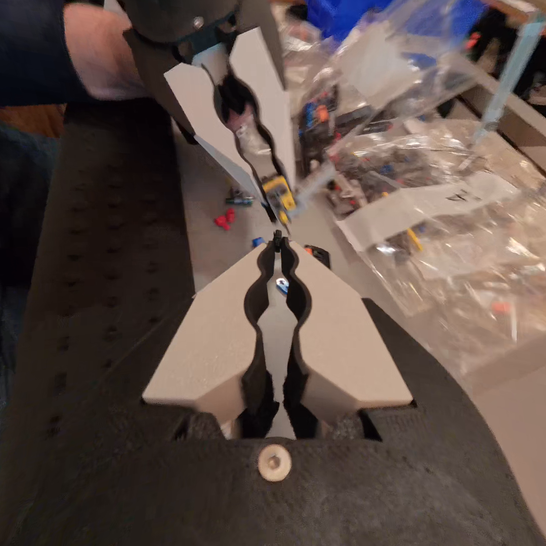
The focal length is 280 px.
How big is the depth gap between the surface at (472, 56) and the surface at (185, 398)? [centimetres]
194.5
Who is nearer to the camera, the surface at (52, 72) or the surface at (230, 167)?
surface at (230, 167)
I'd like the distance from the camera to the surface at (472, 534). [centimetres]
4.2
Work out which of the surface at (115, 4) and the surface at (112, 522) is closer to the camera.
surface at (112, 522)
